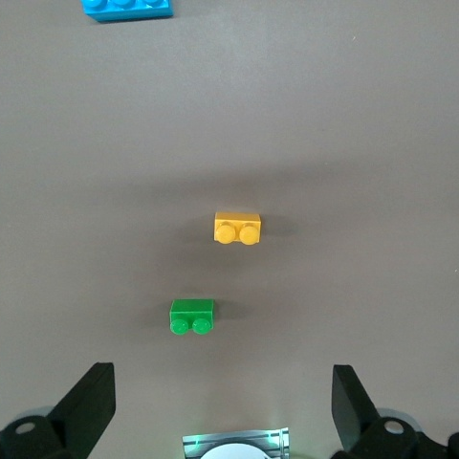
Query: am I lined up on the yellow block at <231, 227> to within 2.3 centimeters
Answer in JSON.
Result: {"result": false}
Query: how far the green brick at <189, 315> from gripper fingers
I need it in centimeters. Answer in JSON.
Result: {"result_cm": 39.4}
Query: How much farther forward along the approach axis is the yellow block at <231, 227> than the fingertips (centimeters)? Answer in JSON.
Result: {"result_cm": 33.1}
